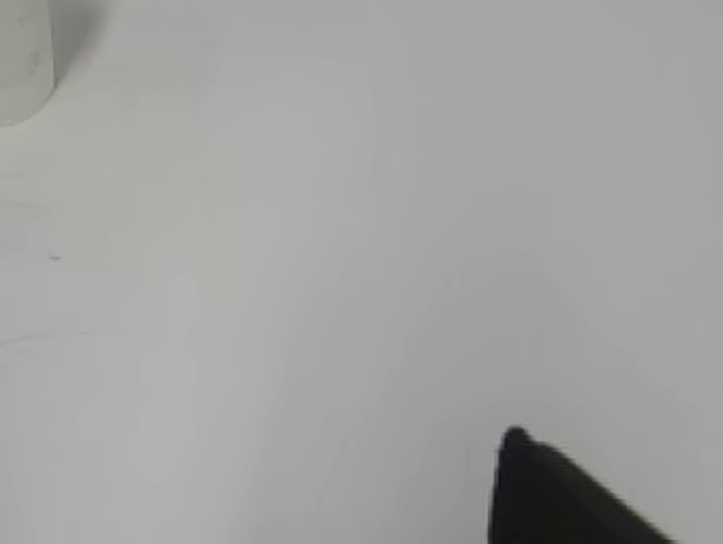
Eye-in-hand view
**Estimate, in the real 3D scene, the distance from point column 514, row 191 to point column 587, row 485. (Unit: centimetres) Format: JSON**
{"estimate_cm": 34.4}

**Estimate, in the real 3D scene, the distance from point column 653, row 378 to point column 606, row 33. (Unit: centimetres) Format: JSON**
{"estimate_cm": 18.5}

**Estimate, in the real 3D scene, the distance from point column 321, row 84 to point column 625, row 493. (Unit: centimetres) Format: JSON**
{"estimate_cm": 22.0}

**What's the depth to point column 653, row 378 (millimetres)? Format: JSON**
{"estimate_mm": 399}

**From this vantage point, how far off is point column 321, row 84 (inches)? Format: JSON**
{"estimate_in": 18.8}

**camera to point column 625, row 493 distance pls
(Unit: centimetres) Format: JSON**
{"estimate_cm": 37.0}

